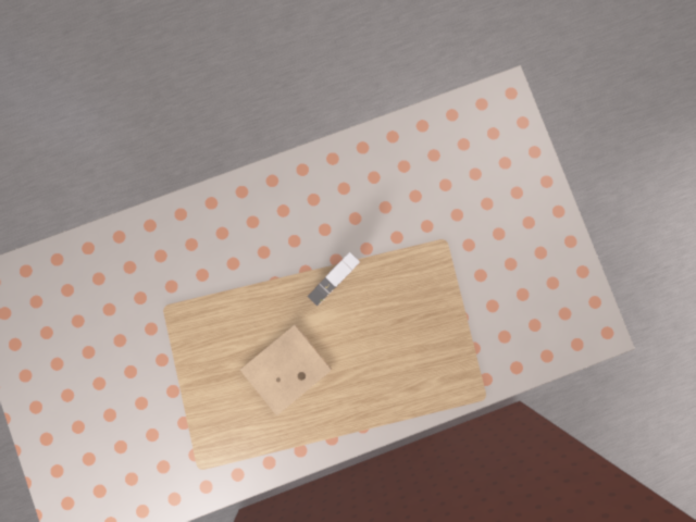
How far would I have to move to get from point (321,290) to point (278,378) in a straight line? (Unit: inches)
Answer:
Around 6.9 inches
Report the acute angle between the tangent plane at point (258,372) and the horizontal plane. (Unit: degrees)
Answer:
Around 0 degrees
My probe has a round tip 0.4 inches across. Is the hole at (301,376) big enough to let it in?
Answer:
Yes
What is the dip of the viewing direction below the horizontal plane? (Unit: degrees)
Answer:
Around 87 degrees
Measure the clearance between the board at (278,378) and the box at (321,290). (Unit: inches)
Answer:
Around 2.1 inches
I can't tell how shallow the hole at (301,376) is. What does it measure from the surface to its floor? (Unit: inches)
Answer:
Around 0.4 inches
